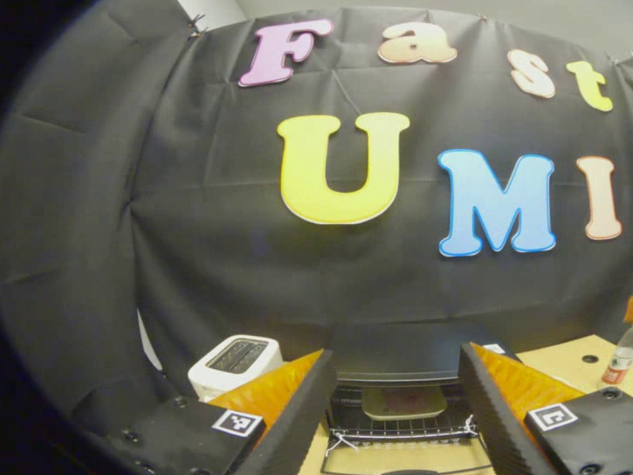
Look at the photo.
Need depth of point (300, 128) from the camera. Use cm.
69.1cm

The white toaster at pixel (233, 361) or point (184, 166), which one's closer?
the white toaster at pixel (233, 361)

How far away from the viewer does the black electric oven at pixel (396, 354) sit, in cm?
43.8cm

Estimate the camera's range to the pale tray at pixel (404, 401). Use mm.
456mm

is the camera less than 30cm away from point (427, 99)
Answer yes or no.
no

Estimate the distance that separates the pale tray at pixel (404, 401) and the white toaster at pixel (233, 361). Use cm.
35.4cm

